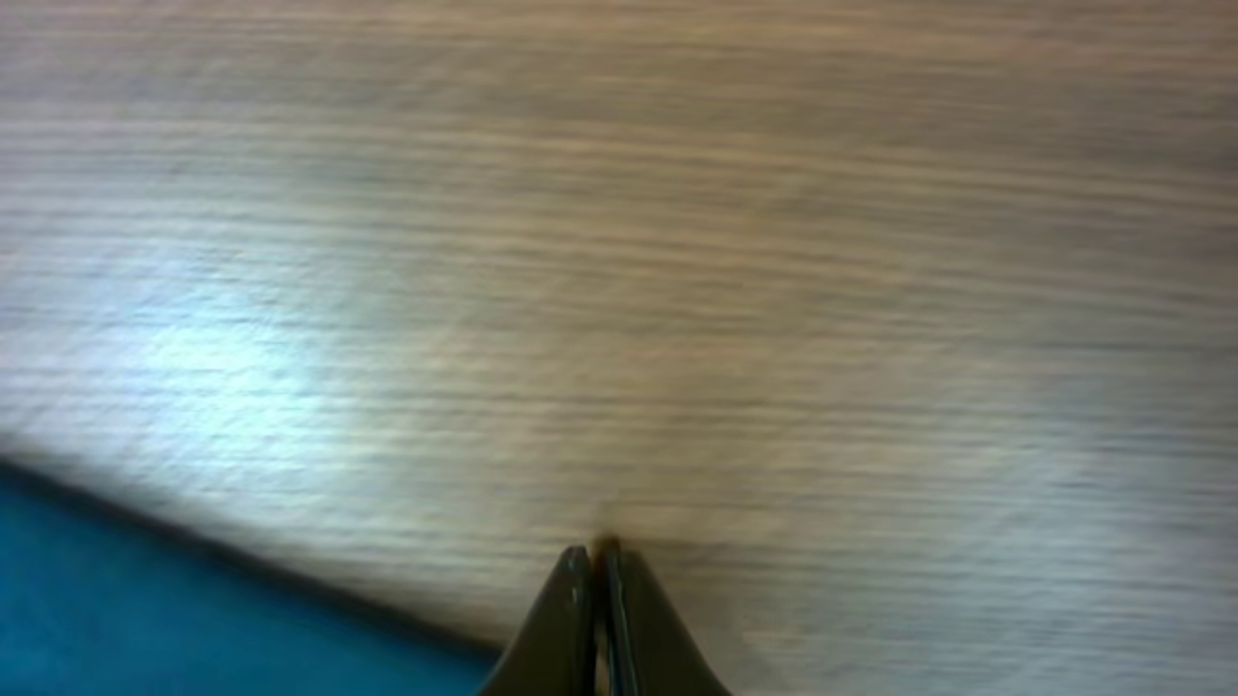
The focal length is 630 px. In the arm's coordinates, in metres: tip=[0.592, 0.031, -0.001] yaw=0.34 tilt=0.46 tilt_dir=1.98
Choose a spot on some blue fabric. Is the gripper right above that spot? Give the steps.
Blue fabric: at (136, 617)
Where the gripper would land: (613, 563)
Error right in the picture ≈ -0.079 m
Error up in the picture ≈ -0.010 m
Picture right, in the arm's axes = (cos(yaw), sin(yaw)) = (cos(0.34), sin(0.34)) = (0.943, 0.333)
Picture up, in the arm's axes = (-sin(yaw), cos(yaw)) = (-0.333, 0.943)
Move = error right × picture right + error up × picture up = -0.079 × (0.943, 0.333) + (-0.010) × (-0.333, 0.943) = (-0.071, -0.036) m
Target = tip + move = (0.592, 0.031) + (-0.071, -0.036) = (0.521, -0.005) m
Length of the move = √((-0.071)² + (-0.036)²) = 0.080 m
Lined up (within 0.02 m)? 0.080 ≥ 0.02, so no
